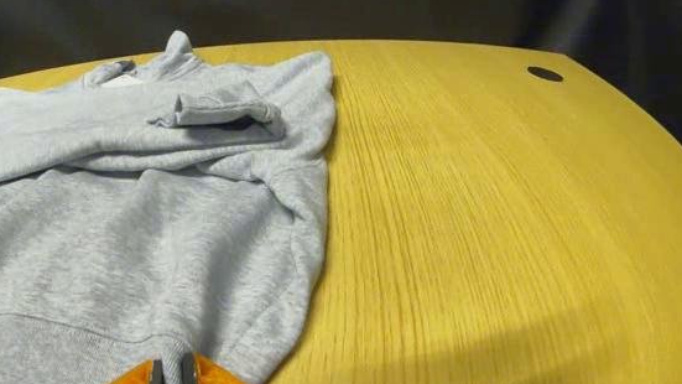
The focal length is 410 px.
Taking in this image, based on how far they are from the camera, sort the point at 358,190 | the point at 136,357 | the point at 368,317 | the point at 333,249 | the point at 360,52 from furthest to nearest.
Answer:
1. the point at 360,52
2. the point at 358,190
3. the point at 333,249
4. the point at 368,317
5. the point at 136,357

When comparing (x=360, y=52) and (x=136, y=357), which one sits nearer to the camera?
(x=136, y=357)

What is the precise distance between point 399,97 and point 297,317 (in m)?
0.31

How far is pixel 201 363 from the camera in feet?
0.42

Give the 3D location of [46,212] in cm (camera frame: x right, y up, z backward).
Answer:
(-18.0, -1.5, -19.7)

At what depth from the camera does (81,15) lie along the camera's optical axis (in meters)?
0.52

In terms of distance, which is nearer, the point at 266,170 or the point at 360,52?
the point at 266,170

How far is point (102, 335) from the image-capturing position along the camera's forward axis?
139 mm

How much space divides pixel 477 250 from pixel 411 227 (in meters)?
0.04

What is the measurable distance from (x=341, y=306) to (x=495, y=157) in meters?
0.20

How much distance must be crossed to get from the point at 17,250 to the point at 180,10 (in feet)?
1.77

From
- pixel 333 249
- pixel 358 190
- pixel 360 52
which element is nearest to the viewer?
pixel 333 249

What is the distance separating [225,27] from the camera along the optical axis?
583mm

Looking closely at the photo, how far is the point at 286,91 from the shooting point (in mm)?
374

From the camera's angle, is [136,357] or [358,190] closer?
[136,357]

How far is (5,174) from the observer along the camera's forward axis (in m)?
0.22

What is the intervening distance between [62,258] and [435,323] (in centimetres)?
19.5

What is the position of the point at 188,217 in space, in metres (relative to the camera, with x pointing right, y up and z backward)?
(-0.086, -0.017, -0.214)

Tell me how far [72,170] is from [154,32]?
450mm

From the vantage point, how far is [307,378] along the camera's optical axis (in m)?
0.15

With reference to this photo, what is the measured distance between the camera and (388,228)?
0.23 meters

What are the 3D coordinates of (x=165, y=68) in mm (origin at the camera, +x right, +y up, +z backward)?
(-198, 170, -419)

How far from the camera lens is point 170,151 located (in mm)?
252
